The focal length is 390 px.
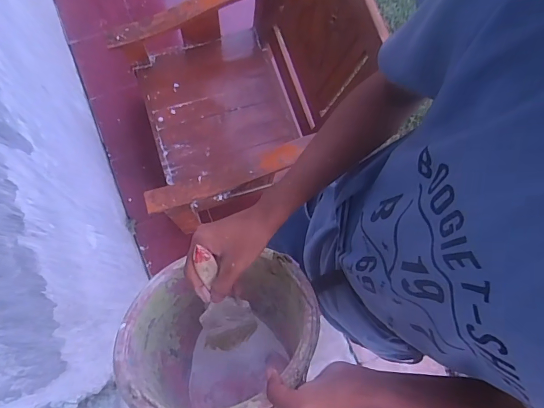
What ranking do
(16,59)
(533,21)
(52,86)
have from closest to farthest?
(533,21), (16,59), (52,86)

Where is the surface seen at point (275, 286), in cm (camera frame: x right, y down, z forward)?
(0.5, 12.2, 58.0)

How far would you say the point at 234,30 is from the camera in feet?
4.53

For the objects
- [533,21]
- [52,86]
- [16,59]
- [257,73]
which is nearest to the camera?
[533,21]

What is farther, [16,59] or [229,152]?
[229,152]

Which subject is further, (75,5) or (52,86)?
(75,5)

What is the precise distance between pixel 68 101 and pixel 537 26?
147.0cm

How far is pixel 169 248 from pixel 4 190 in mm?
825

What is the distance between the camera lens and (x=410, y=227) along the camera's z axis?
357mm

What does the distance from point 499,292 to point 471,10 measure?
181 mm

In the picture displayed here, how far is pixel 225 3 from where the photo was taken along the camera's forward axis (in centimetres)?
123.3

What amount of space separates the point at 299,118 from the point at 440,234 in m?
1.03

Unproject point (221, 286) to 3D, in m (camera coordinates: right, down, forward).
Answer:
(-0.061, 0.099, 0.470)

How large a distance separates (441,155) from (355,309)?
30.8 cm

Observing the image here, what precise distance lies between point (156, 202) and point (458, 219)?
940 millimetres

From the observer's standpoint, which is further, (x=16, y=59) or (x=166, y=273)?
(x=16, y=59)

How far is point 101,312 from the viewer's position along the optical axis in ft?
3.09

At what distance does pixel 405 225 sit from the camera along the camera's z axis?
14.47 inches

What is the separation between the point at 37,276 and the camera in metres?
0.72

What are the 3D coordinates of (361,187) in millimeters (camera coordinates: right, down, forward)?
(114, -22, 506)

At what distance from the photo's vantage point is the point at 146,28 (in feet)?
4.04

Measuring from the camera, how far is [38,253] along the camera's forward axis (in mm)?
757

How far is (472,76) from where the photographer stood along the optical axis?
0.26 metres
